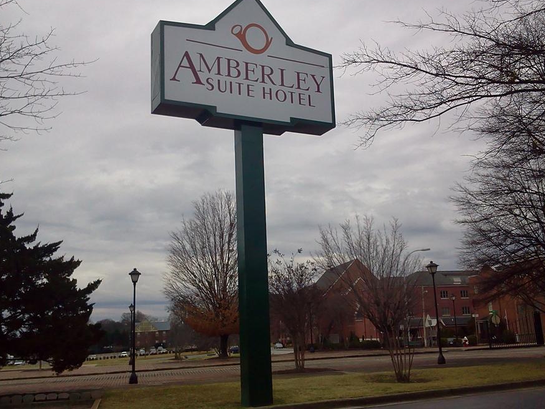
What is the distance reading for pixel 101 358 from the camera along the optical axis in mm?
73278

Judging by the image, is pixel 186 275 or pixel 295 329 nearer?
pixel 295 329

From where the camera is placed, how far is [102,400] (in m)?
15.9

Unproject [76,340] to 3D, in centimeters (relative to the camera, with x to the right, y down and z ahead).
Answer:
(-607, 423, 1777)

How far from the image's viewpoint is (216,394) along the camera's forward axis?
1491 cm

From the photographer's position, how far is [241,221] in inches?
526

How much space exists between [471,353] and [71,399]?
2772cm

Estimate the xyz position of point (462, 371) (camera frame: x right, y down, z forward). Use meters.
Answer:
(6.30, 5.55, 18.96)

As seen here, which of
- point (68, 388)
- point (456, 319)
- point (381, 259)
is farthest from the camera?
point (456, 319)

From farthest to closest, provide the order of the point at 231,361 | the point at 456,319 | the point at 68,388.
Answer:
the point at 456,319 → the point at 231,361 → the point at 68,388

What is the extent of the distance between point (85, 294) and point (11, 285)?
2.27 meters

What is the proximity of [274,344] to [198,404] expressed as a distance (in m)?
61.8

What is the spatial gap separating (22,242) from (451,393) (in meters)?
14.2

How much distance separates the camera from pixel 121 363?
1847 inches

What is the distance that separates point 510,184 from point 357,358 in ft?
58.3

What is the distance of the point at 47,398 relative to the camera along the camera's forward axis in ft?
55.7

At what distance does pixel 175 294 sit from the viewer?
44044mm

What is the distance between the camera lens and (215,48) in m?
14.4

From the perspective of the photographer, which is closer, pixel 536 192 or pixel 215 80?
pixel 215 80

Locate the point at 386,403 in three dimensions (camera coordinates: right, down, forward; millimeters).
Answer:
(2577, 4492, 12915)

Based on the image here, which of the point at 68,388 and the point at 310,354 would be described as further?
the point at 310,354

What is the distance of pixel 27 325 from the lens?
1805cm

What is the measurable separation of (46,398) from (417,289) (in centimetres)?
3266
